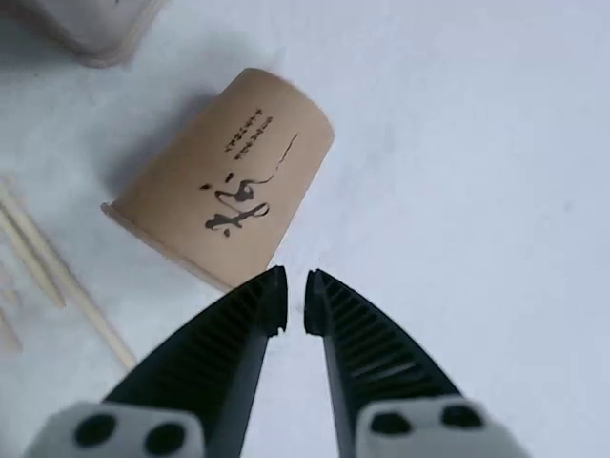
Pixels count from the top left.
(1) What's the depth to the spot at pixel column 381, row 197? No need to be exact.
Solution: 10 inches
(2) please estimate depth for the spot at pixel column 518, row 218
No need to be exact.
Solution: 11 inches
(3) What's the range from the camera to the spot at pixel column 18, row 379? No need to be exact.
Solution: 8 inches
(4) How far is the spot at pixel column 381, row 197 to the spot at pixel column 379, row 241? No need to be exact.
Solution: 1 inch
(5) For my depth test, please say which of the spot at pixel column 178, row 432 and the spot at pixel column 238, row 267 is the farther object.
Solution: The spot at pixel column 238, row 267
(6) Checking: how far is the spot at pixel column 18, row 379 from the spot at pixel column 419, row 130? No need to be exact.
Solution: 10 inches
